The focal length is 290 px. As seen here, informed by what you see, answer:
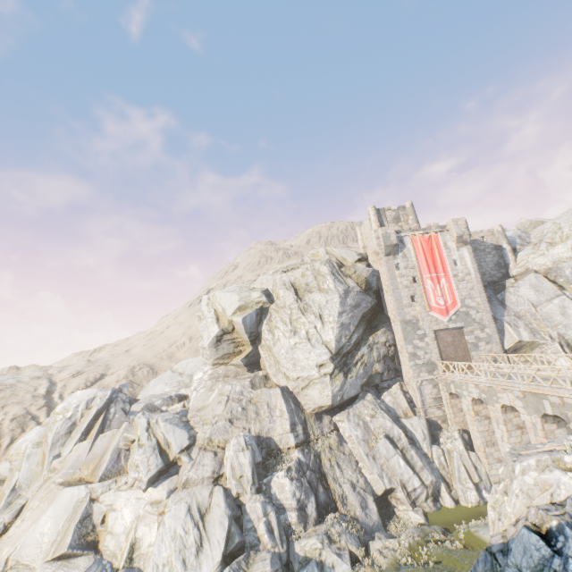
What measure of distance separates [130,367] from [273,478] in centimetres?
3542

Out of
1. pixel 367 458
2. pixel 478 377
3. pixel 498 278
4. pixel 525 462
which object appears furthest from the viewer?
pixel 498 278

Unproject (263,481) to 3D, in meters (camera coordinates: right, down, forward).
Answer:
(-1.62, 13.86, 20.30)

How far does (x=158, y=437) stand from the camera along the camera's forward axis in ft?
74.4

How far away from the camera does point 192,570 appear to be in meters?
15.4

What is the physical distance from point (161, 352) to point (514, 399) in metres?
52.8

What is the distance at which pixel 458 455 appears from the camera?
2233 centimetres

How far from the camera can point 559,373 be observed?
18688 millimetres

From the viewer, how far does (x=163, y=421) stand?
23.6 metres

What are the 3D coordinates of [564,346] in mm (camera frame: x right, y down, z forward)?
(24731, 5359, 25406)

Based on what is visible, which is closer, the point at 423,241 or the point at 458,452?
the point at 458,452

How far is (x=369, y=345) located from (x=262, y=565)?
17.9 meters

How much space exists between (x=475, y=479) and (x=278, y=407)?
50.7 feet

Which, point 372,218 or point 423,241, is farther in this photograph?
point 372,218

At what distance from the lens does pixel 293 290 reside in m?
29.8

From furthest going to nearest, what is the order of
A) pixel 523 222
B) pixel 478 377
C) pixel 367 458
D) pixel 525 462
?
pixel 523 222, pixel 367 458, pixel 478 377, pixel 525 462

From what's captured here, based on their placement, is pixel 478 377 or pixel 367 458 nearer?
pixel 478 377

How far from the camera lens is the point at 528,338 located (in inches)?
1046

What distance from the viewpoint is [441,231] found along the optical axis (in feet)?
96.6

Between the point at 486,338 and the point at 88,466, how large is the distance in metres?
35.7

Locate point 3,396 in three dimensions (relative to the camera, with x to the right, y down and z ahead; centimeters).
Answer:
(-3666, 1430, 3706)

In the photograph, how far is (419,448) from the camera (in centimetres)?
2322

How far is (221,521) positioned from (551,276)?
120ft
